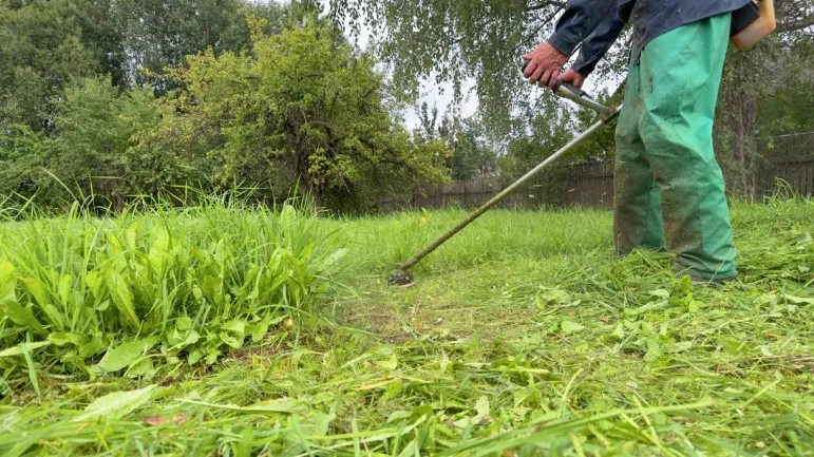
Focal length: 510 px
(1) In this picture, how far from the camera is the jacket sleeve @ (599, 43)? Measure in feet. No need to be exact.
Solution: 7 ft
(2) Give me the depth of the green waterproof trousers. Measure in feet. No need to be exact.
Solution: 5 ft
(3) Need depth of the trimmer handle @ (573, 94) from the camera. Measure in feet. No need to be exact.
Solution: 6 ft
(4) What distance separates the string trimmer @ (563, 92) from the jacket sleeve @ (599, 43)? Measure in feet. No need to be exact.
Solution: 1 ft
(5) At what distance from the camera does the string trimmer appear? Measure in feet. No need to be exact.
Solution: 6 ft
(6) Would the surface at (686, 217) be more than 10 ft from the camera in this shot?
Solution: Nope
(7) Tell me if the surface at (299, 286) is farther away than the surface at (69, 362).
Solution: Yep
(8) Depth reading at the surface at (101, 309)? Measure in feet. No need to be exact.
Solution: 4 ft
